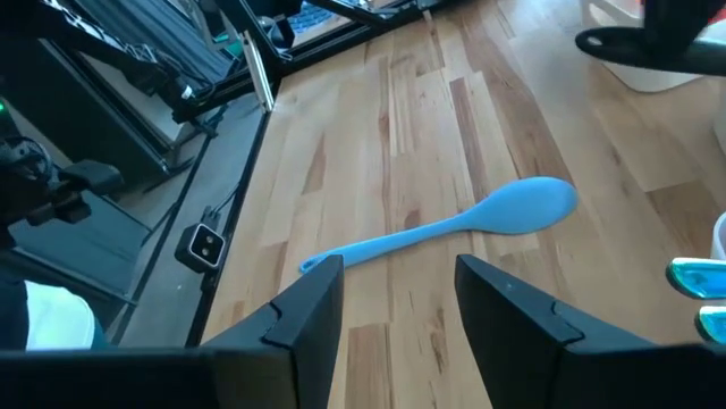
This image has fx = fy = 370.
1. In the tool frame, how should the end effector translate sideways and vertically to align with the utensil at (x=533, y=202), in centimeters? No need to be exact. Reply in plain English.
The in-plane displacement from the gripper axis to the utensil at (x=533, y=202) amounts to 13 cm right and 6 cm down.
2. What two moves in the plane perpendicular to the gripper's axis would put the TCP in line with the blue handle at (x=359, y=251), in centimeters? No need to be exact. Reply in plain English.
It's 2 cm left and 12 cm down in the gripper's frame.
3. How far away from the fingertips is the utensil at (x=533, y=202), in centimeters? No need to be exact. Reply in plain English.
approx 26 cm
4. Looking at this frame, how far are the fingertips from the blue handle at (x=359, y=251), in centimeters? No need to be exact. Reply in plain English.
The gap is 27 cm.
